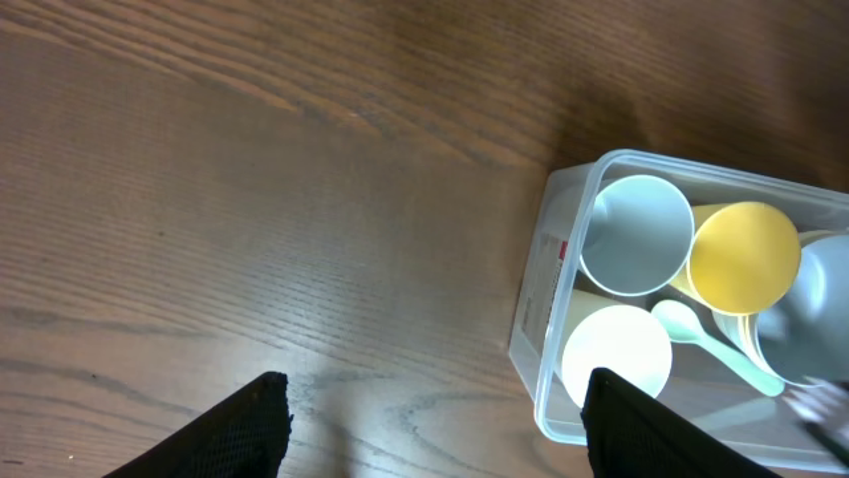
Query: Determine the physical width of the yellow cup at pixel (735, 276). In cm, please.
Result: 6.9 cm.
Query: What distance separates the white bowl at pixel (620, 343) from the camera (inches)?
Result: 10.9 in.
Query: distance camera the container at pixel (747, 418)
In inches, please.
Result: 14.9 in.
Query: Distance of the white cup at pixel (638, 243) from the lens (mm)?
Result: 310 mm.
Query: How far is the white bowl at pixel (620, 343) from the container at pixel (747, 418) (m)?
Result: 0.212 m.
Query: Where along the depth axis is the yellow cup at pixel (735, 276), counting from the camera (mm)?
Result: 286 mm.
